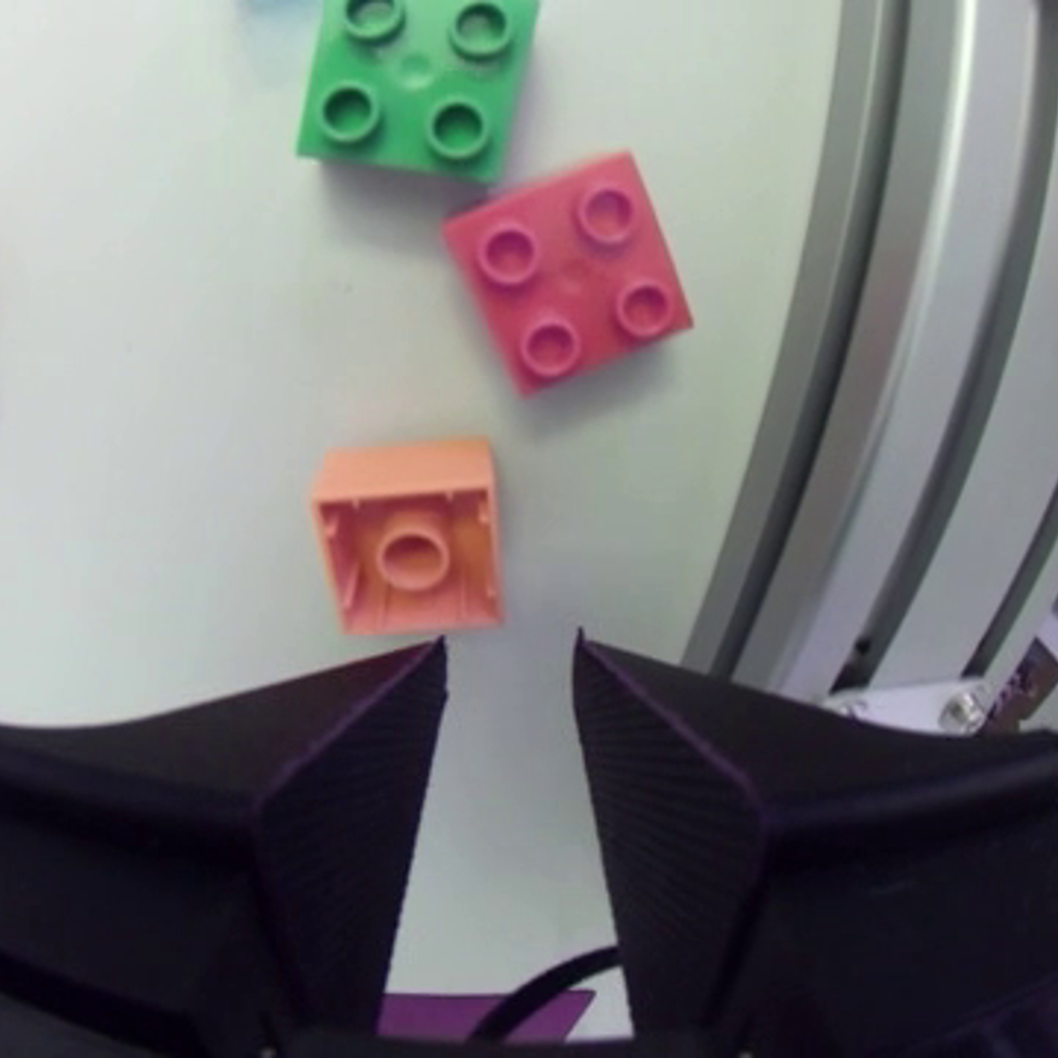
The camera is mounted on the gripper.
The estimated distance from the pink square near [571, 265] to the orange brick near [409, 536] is 6 centimeters.
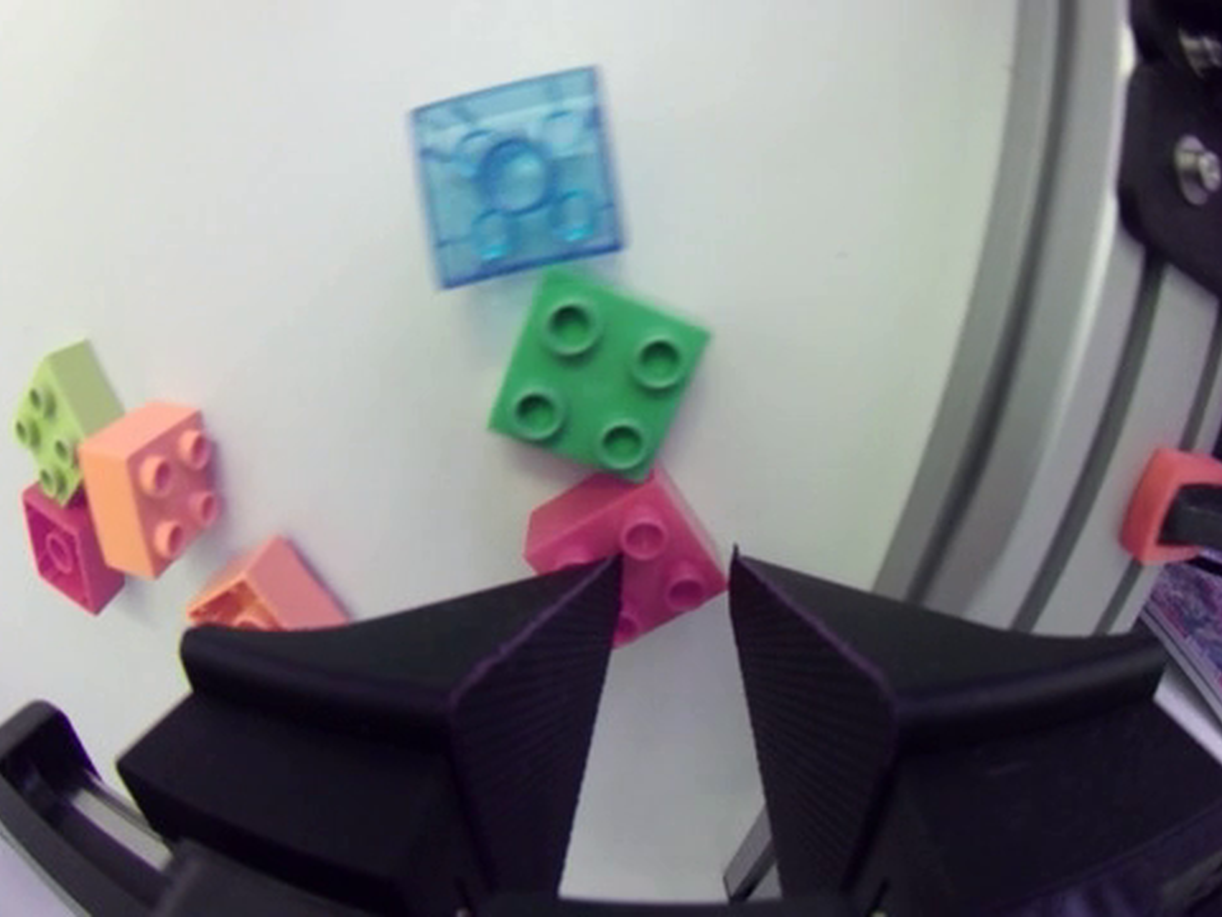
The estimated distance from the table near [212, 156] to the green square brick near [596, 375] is 10 centimeters.
